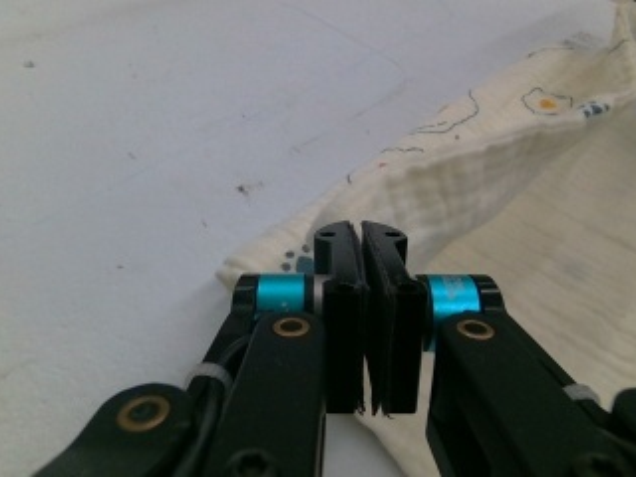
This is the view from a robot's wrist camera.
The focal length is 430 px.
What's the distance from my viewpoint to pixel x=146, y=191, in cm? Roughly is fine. approx. 20 cm
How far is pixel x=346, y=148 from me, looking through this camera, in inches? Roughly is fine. approx. 9 in
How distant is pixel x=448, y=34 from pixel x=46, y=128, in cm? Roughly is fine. approx. 30 cm
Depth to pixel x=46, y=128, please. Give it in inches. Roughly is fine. approx. 8 in
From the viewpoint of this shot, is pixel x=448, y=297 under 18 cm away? yes
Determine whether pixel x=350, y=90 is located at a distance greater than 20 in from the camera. no
